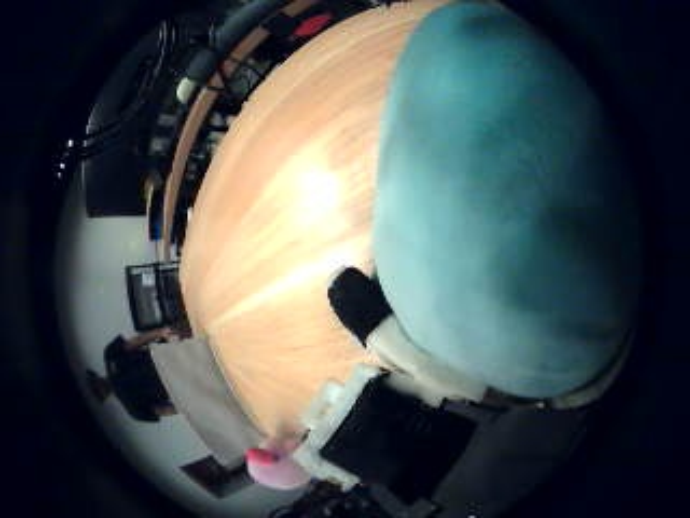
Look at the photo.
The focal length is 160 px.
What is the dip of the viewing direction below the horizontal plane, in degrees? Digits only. 60
